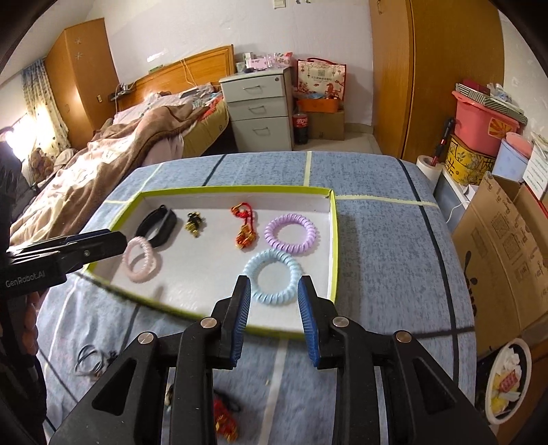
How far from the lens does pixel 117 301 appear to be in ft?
0.61

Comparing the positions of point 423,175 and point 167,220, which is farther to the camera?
point 423,175

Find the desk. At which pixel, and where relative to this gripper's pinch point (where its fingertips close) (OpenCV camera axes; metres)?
(377, 240), offset (0.107, -0.026, 0.071)

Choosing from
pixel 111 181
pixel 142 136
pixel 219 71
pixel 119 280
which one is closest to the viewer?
pixel 119 280

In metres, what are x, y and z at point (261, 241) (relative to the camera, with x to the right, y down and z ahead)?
(-0.012, 0.012, 0.218)

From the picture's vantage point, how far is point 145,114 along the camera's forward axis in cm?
85.5

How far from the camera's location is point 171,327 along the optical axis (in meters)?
0.16

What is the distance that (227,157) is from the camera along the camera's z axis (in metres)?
0.36

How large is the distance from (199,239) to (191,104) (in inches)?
52.60

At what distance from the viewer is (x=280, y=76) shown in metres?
0.96

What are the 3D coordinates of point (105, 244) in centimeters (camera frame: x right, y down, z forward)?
(-16.1, 1.4, 15.6)

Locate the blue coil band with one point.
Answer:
(273, 281)

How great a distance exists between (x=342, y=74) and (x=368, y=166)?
1297 mm

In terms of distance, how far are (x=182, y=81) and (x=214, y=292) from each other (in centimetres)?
191.4

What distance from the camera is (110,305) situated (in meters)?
0.18

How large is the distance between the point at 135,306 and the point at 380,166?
14.85 inches

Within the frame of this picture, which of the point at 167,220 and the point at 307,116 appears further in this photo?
the point at 307,116

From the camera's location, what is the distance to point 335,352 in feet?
0.21

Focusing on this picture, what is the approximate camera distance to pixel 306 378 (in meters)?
0.13
